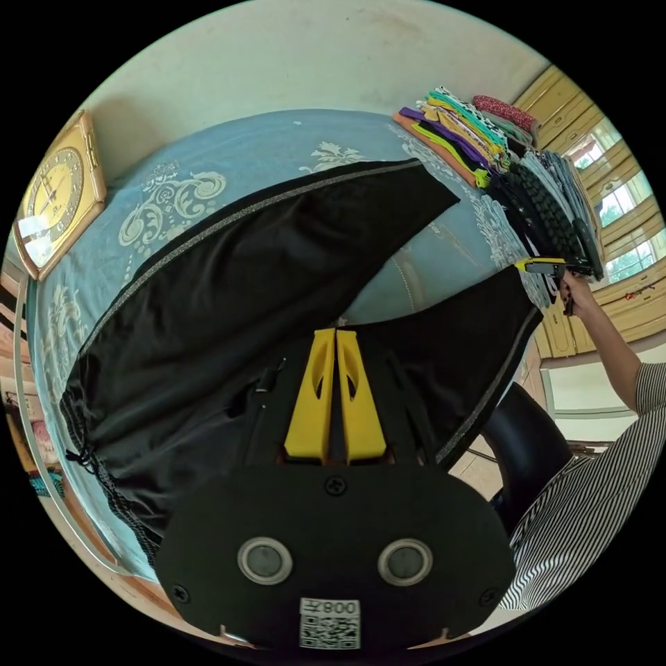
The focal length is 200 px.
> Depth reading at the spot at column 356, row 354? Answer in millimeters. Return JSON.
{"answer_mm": 102}
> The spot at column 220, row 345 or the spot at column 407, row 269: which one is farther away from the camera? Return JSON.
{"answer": "spot at column 407, row 269"}
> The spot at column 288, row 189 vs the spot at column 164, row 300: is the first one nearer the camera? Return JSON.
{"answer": false}
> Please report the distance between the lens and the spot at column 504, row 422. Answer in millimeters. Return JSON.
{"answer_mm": 271}
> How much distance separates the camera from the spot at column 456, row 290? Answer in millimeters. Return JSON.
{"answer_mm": 263}
